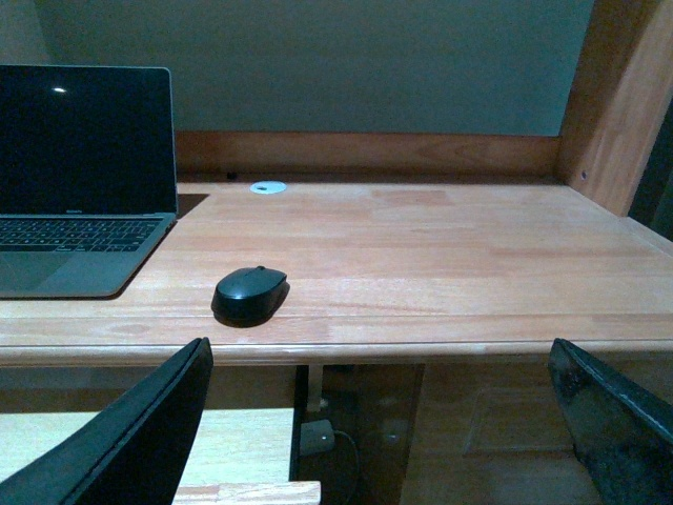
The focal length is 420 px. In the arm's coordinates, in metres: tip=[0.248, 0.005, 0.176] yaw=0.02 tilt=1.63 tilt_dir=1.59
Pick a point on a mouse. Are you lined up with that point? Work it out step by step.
Mouse: at (250, 296)
Where the gripper would land if lowered straight down: below the image
Error right in the image ~ -0.088 m
Error up in the image ~ 0.236 m
Image right, in the arm's axes = (cos(yaw), sin(yaw)) = (cos(0.02), sin(0.02)) = (1.000, 0.020)
Image up, in the arm's axes = (-sin(yaw), cos(yaw)) = (-0.020, 1.000)
Move = error right * image right + error up * image up = -0.088 * (1.000, 0.020) + 0.236 * (-0.020, 1.000) = (-0.093, 0.234) m
New position = tip + move = (0.248, 0.005) + (-0.093, 0.234) = (0.155, 0.239) m
Length of the move = sqrt((-0.093)**2 + 0.234**2) = 0.252 m
Lined up (within 0.02 m)? 0.252 >= 0.02, so no
